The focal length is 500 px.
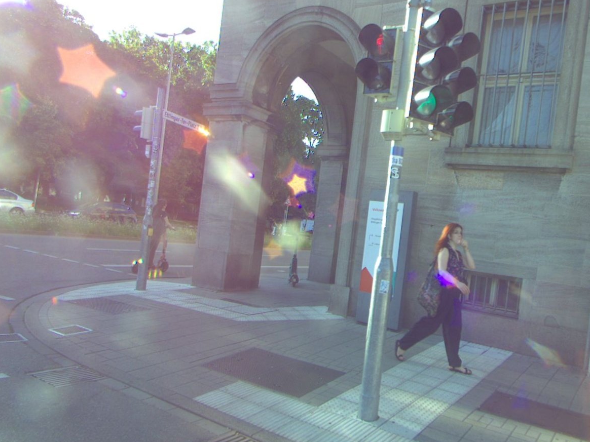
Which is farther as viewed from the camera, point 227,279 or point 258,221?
point 258,221

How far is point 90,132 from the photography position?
42.9 metres

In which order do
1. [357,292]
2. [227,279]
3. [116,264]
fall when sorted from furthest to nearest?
[116,264], [227,279], [357,292]

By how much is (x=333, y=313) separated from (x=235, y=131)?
3.87m

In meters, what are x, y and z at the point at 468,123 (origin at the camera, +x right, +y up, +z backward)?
(1.41, 0.77, -3.97)

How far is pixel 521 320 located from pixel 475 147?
93.3 inches

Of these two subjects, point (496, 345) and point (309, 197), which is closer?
point (496, 345)

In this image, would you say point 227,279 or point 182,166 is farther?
point 182,166

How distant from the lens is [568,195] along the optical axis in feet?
19.8

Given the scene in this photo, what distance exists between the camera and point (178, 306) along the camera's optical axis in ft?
26.1

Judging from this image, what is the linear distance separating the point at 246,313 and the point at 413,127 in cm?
469

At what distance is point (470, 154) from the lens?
22.0 feet

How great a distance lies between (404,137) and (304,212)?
175 feet

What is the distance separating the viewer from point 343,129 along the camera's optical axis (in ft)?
41.8

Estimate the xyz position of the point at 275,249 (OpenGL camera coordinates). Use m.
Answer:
(-0.99, -1.48, -27.10)

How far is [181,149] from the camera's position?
148 ft

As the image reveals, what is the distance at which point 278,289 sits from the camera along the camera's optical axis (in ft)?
34.3

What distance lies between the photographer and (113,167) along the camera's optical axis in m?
40.6

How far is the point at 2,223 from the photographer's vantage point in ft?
56.0

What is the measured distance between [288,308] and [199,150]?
49.3 m

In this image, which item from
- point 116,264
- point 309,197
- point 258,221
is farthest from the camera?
point 309,197

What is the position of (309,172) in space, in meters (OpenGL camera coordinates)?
(2.10, 6.08, -66.43)

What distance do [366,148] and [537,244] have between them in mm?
2976
